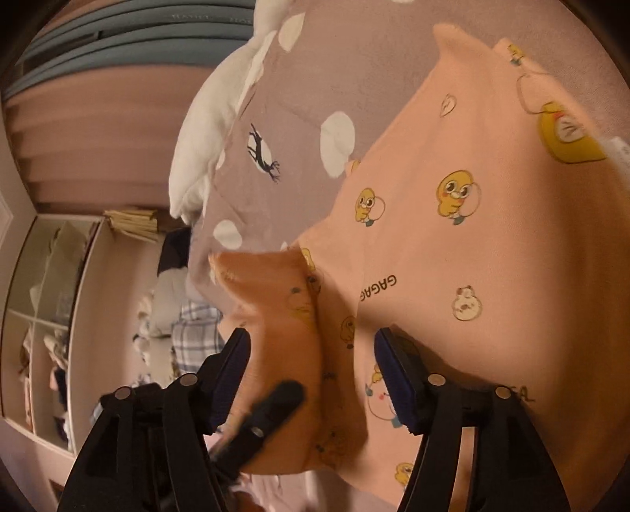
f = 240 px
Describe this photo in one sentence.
A black gripper is held over an orange piece of fabric with cartoon prints, lying on spotted bedding in a room with open shelves.
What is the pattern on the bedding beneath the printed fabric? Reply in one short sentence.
It has white spots on a dull pinkish-grey background.
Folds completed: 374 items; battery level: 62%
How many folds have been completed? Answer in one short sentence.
374 items have been folded.
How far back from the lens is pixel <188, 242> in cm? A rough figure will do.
131
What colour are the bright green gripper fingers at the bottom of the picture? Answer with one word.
Black
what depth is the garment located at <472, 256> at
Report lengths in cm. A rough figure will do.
8
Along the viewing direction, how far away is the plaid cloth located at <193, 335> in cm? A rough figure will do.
90
